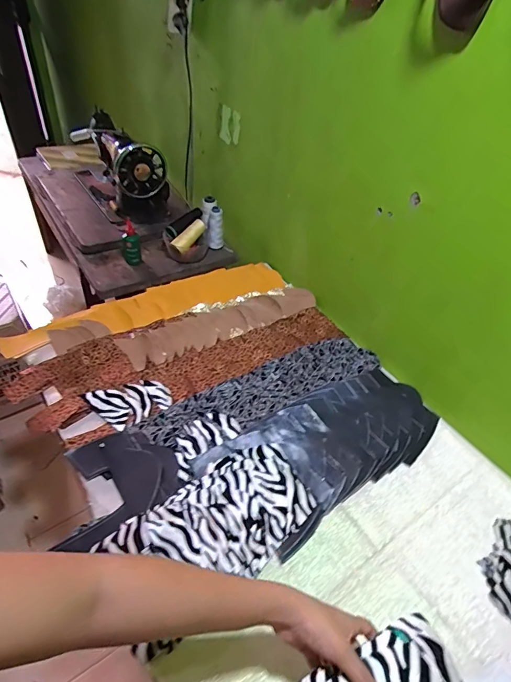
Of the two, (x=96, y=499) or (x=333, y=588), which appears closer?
(x=333, y=588)

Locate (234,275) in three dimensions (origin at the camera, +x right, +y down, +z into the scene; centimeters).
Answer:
(-5.3, -16.7, 103.0)

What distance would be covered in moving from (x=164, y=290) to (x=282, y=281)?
11.96 inches

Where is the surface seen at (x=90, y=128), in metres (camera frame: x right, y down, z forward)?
(-0.512, -0.660, 1.255)

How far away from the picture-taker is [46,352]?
81.6 centimetres

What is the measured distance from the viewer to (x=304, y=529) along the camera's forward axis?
0.59 metres

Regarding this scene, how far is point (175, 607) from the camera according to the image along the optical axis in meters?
0.34

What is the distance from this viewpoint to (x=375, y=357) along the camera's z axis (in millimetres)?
865

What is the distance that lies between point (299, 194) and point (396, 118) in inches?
12.67

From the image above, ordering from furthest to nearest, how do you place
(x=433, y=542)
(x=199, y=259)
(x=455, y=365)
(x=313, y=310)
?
(x=199, y=259) > (x=313, y=310) > (x=455, y=365) > (x=433, y=542)

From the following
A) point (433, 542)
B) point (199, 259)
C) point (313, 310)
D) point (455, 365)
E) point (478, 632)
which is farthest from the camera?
point (199, 259)

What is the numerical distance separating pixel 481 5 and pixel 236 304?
650 mm

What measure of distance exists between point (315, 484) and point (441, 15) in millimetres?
681

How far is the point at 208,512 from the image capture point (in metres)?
0.58

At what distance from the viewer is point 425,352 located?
761mm

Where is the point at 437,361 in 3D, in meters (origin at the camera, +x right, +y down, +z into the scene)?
(0.338, 0.037, 0.751)

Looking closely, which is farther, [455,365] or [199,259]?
[199,259]

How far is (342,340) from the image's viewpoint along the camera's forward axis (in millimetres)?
901

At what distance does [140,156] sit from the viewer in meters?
1.06

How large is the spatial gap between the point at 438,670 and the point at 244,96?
1148 millimetres

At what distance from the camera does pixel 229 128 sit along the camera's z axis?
3.594 feet

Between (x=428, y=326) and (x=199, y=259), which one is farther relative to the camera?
(x=199, y=259)

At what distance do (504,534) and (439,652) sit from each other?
269mm
